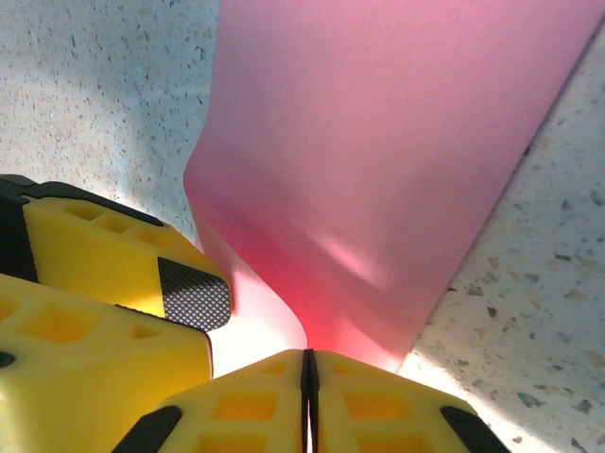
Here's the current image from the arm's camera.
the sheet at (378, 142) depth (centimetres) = 8.8
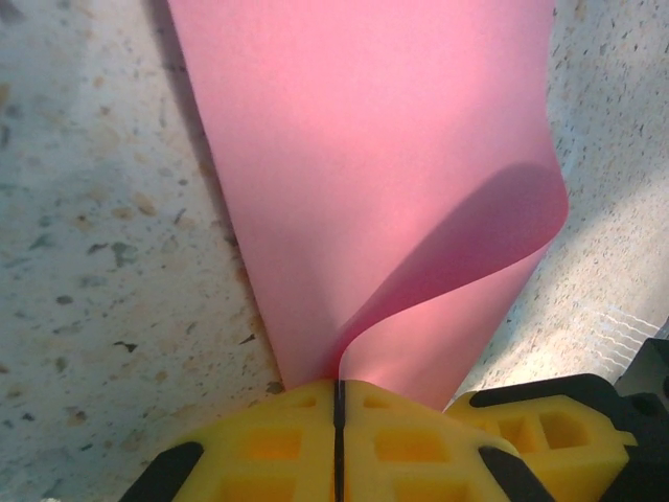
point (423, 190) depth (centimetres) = 9.2
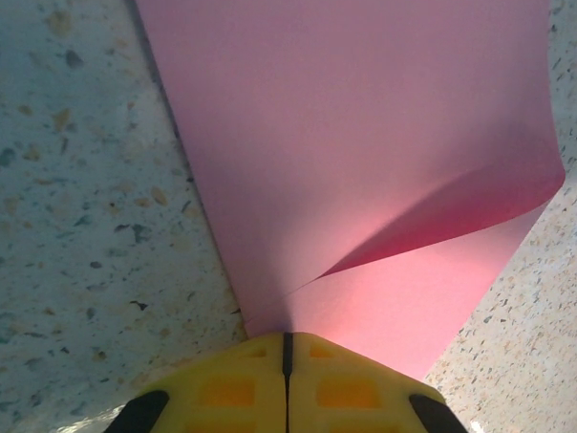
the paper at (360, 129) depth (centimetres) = 7.9
